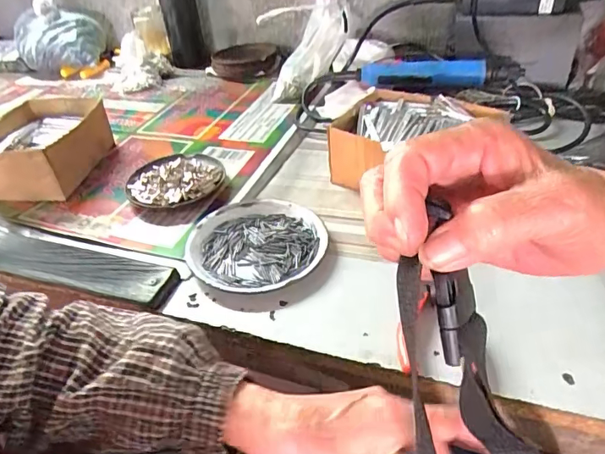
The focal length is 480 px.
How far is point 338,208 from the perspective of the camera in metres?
0.52

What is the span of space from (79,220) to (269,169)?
0.23 m

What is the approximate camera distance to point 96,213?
539mm

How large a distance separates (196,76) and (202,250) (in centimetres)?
49.7

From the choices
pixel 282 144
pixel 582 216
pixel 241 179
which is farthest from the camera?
pixel 282 144

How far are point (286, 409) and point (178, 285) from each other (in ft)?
0.67

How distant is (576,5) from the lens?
2.118ft

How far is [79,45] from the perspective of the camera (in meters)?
0.91

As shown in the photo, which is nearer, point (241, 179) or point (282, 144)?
point (241, 179)

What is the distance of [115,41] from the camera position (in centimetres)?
99.1

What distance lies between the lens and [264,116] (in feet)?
2.33

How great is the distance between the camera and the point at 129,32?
895 mm

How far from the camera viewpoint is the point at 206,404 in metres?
0.28

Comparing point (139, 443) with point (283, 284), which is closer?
point (139, 443)

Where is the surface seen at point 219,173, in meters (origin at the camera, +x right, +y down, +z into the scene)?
(-0.097, -0.063, 0.554)

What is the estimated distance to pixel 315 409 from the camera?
28.0 cm

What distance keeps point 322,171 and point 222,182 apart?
0.395ft

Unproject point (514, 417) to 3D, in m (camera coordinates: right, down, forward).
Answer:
(0.146, 0.131, 0.337)

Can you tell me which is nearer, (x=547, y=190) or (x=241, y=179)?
(x=547, y=190)

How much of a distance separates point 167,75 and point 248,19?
0.18 m

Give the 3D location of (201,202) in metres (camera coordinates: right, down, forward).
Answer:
(-0.112, -0.027, 0.527)

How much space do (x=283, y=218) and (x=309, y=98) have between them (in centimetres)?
30.6

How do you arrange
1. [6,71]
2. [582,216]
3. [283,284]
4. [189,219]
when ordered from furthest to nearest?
[6,71]
[189,219]
[283,284]
[582,216]
